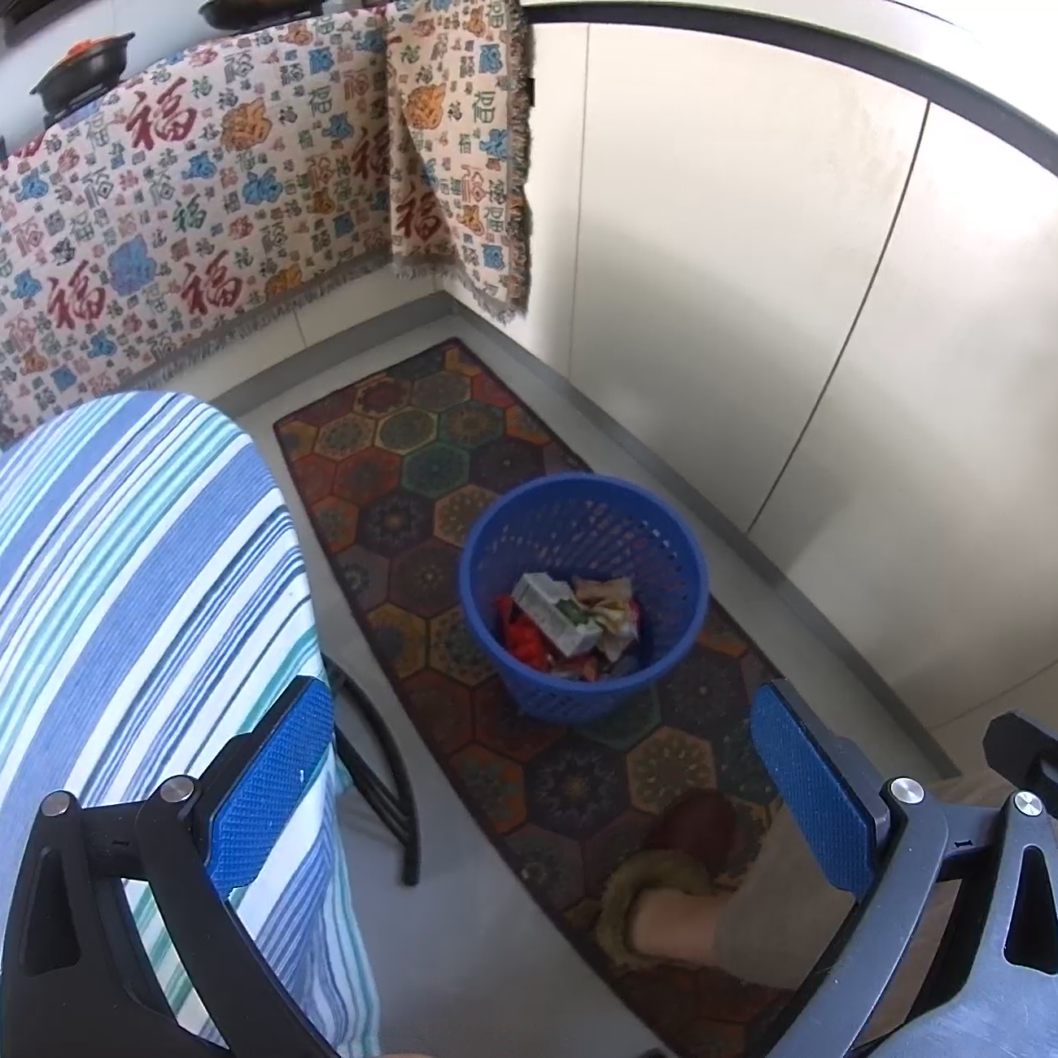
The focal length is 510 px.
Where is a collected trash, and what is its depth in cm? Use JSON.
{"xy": [577, 630], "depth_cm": 59.8}
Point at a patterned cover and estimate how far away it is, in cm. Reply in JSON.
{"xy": [107, 611], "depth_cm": 24.5}
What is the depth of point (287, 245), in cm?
72.6
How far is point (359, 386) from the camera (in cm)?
106.5
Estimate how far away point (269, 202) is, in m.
0.640
